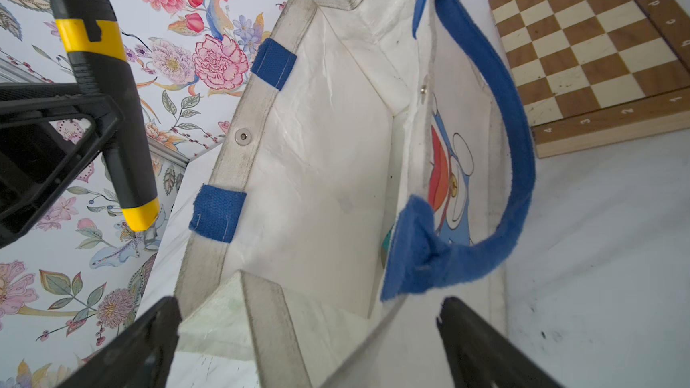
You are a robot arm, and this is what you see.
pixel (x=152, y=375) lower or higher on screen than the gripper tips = lower
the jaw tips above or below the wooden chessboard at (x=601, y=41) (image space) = below
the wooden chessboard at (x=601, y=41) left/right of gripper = right
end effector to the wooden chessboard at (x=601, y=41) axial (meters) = 0.218
